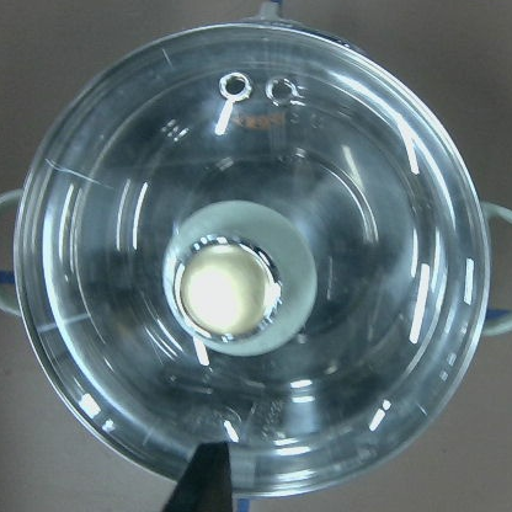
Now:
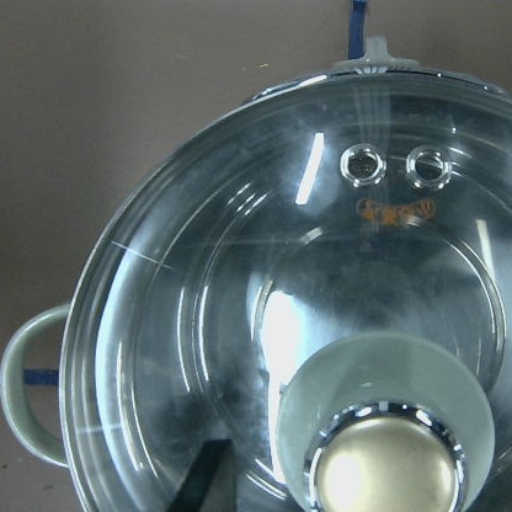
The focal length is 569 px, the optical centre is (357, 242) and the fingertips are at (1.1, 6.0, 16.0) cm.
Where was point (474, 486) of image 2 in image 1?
[299, 312]
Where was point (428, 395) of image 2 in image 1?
[270, 245]
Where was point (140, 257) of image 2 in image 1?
[79, 156]
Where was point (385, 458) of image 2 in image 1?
[231, 272]
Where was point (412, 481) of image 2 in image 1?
[246, 290]
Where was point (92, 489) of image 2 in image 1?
[36, 323]
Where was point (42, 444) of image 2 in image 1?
[2, 297]
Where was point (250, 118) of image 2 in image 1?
[163, 51]
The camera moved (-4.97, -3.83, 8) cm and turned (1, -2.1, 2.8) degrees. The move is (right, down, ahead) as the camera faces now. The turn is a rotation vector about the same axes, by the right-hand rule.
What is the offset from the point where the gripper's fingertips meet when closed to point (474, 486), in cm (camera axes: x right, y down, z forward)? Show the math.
Same point in image 1: (299, 312)
Lens distortion: small
Without the rotation = (299, 312) rotated by (-1, 2.1, -2.8) degrees = (324, 324)
Shift in y = 324 - 486 = -162 px
Pixels from centre = 324 - 242 = 82 px
Depth = (focal length · move down - pixels from centre · move ahead) / shift = (569 · (-3.83) - 82 · 8) / (-162) = (-2179.27 - 656) / (-162) = -2835.27 / (-162) = 17.5 cm
Right of the camera = (x - centre x) · depth / focal length = (474 - 357) · 17.5 / 569 = 3.6 cm
Down from the camera = (y - centre y) · depth / focal length = (486 - 242) · 17.5 / 569 = 7.5 cm
Offset = (right, down, depth) - fingertips = (3.6, 7.5, 17.5) - (1.1, 6.0, 16.0) = (2.5, 1.5, 1.5) cm
If I closed now, would that point be between the fingertips? maybe
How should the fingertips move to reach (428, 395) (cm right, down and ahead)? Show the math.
Same point in image 1: (270, 245)
Lens distortion: small
Without the rotation = (270, 245) rotated by (-1, 2.1, -2.8) degrees = (292, 259)
Shift in x = 292 - 428 = -136 px
Pixels from centre = 292 - 357 = -65 px
Depth = (focal length · move right - pixels from centre · move ahead) / shift = (569 · (-4.97) - (-65) · 8) / (-136) = (-2827.93 - (-520)) / (-136) = -2307.93 / (-136) = 17.0 cm
Right of the camera = (x - centre x) · depth / focal length = (428 - 357) · 17.0 / 569 = 2.1 cm
Down from the camera = (y - centre y) · depth / focal length = (395 - 242) · 17.0 / 569 = 4.6 cm
Offset = (right, down, depth) - fingertips = (2.1, 4.6, 17.0) - (1.1, 6.0, 16.0) = (1.0, -1.4, 1.0) cm
If I closed now, would that point be between the fingertips? maybe
